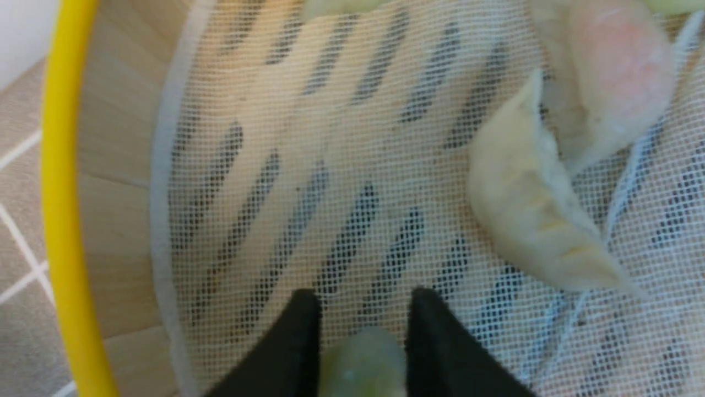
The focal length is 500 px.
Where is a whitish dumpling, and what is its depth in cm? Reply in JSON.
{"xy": [535, 221], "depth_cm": 10.9}
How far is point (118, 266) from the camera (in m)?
0.109
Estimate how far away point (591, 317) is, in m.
0.117
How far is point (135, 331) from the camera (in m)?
0.109
